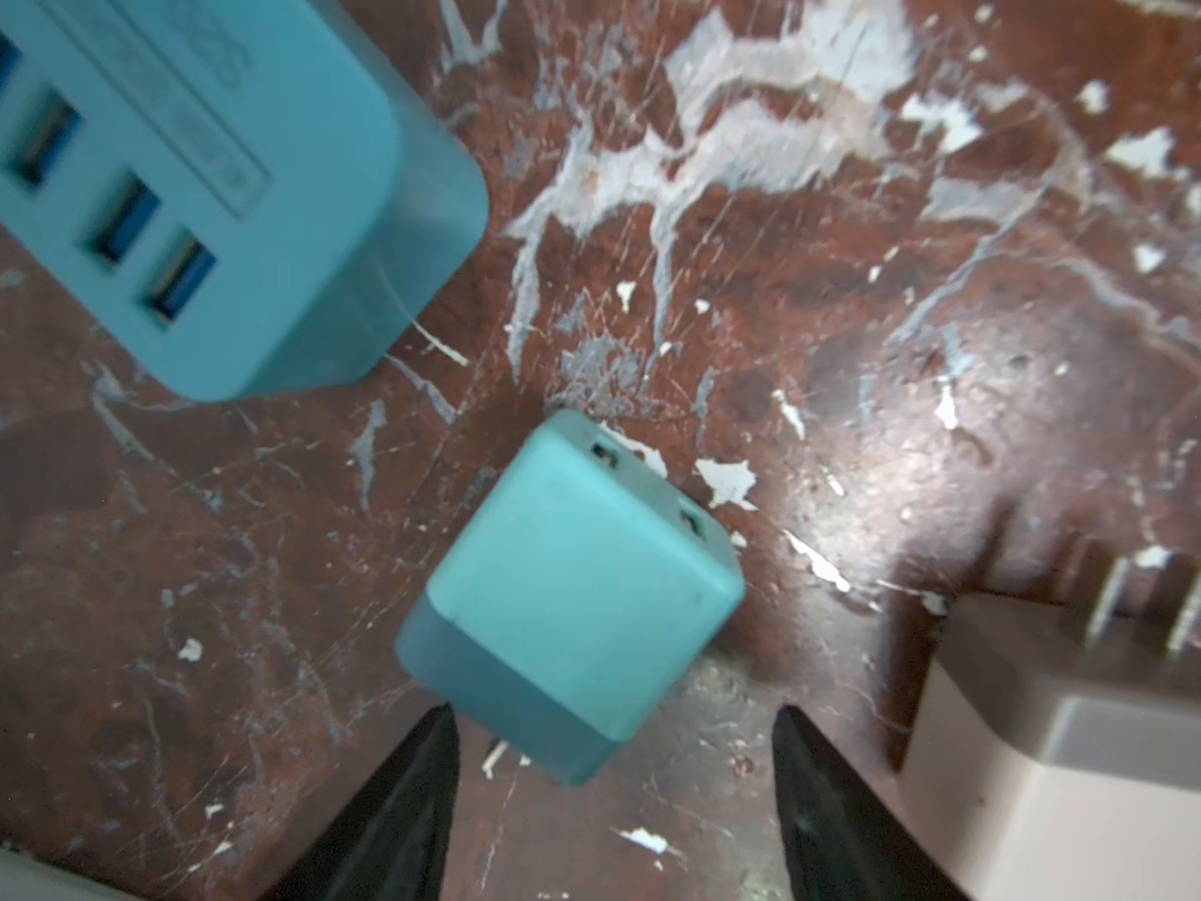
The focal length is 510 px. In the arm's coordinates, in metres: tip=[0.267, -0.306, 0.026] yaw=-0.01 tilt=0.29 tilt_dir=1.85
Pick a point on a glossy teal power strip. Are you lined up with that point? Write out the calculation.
Glossy teal power strip: at (210, 158)
Spot straight below the gripper: (616, 733)
Error right in the image ≈ -0.049 m
Error up in the image ≈ 0.089 m
Image right, in the arm's axes = (cos(yaw), sin(yaw)) = (cos(-0.01), sin(-0.01)) = (1.000, -0.010)
Image up, in the arm's axes = (-sin(yaw), cos(yaw)) = (0.010, 1.000)
Move = error right × image right + error up × image up = -0.049 × (1.000, -0.010) + 0.089 × (0.010, 1.000) = (-0.048, 0.089) m
New position = tip + move = (0.267, -0.306) + (-0.048, 0.089) = (0.219, -0.217) m
Length of the move = √((-0.048)² + 0.089²) = 0.101 m
Lined up (within 0.02 m)? 0.101 ≥ 0.02, so no
